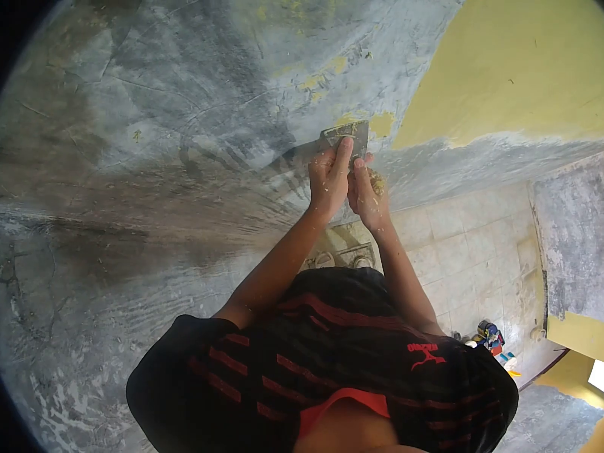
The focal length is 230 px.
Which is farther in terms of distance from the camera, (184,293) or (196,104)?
(184,293)

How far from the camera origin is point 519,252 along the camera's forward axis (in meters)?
1.899

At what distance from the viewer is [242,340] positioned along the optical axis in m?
0.219

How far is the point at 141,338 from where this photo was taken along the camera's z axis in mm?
417

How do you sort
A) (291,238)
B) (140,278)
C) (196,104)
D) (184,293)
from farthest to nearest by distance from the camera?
(184,293) > (140,278) > (291,238) > (196,104)

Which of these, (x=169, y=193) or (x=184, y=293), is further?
(x=184, y=293)

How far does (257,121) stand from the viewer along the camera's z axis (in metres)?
0.276

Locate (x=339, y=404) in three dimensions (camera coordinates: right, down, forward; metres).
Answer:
(0.025, 0.137, 0.140)

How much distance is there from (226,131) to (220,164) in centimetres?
10.4

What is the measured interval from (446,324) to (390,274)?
7.784 feet

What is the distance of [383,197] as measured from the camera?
1.233ft

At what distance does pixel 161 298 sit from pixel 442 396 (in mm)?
664

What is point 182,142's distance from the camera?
26.4 centimetres

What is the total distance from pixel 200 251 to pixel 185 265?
131 millimetres

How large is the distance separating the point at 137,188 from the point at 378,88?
0.423 m

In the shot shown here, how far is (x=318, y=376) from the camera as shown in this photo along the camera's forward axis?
7.15 inches

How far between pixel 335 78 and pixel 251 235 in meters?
1.211

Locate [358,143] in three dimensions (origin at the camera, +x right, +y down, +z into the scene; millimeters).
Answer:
(88, -136, 353)

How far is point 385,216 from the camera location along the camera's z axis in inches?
15.25

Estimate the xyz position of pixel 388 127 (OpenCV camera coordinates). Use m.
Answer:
(0.148, -0.176, 0.363)

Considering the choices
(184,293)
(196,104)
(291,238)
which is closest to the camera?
(196,104)

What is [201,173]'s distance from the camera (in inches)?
15.01
